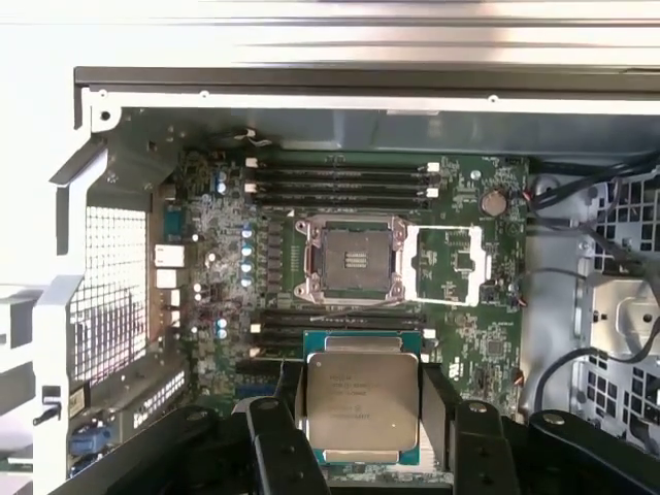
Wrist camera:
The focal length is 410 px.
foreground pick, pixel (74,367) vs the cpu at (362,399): the cpu at (362,399)
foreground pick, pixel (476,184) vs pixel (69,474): pixel (69,474)
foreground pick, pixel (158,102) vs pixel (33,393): pixel (158,102)
